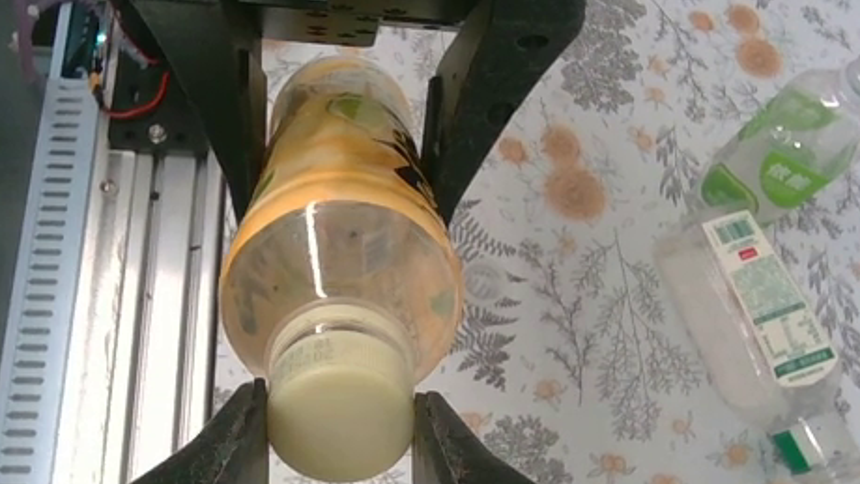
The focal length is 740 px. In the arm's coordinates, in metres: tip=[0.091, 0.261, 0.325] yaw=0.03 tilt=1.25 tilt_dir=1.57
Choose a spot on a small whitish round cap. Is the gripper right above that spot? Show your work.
Small whitish round cap: pixel (339, 398)
Going straight down, the gripper lands at: (344, 405)
Offset right in the picture ~ -0.002 m
Offset up in the picture ~ -0.001 m
Picture right, in the arm's axes = (cos(yaw), sin(yaw)) = (cos(0.03), sin(0.03)) = (1.000, 0.030)
Picture up, in the arm's axes = (-sin(yaw), cos(yaw)) = (-0.030, 1.000)
Move = offset right * picture right + offset up * picture up = -0.002 * (1.000, 0.030) + (-0.001) * (-0.030, 1.000) = (-0.002, -0.001) m
Target = tip + move = (0.091, 0.261) + (-0.002, -0.001) = (0.089, 0.260) m
Length of the move = sqrt((-0.002)**2 + (-0.001)**2) = 0.002 m
Lined up (within 0.02 m)? 0.002 < 0.02, so yes
